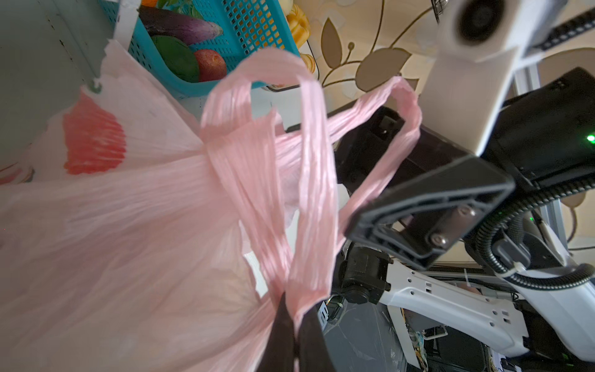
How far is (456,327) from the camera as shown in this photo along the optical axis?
333 mm

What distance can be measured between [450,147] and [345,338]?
1.704 feet

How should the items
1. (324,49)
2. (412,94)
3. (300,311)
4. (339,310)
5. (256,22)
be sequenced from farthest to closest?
(324,49) > (339,310) > (256,22) > (412,94) > (300,311)

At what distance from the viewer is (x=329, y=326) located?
0.461m

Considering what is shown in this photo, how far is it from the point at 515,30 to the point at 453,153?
0.054 meters

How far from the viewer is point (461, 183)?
9.5 centimetres

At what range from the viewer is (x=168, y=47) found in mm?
248

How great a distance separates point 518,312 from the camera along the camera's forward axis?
31.2 cm

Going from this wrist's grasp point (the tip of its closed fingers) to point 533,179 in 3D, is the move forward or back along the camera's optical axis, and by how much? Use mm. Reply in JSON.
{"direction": "forward", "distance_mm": 31}

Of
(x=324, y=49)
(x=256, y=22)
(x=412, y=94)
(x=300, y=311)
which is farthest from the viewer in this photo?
(x=324, y=49)

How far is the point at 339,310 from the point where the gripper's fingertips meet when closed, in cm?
47.2

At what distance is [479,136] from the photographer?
0.111 metres

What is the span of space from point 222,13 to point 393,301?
56.9cm

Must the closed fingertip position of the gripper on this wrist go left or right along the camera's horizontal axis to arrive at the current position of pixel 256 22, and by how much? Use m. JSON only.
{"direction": "left", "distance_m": 0.073}

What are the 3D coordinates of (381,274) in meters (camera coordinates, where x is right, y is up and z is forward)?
(0.145, -0.142, 0.357)

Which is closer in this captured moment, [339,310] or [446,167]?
[446,167]

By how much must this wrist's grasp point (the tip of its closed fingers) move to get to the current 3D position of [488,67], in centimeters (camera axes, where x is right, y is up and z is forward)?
(9.7, 10.7, 1.0)

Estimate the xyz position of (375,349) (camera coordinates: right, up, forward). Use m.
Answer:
(0.219, -0.429, 0.581)

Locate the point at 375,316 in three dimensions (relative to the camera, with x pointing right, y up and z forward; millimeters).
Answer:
(232, -362, 614)

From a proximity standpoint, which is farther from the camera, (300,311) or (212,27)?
(212,27)

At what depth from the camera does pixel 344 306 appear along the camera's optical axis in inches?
20.22

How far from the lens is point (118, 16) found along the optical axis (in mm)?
142

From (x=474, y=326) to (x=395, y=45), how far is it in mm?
540

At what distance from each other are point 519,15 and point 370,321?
670 mm

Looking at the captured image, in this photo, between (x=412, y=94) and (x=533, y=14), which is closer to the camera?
(x=533, y=14)

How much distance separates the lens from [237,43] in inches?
15.64

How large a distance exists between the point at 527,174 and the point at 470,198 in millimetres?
65
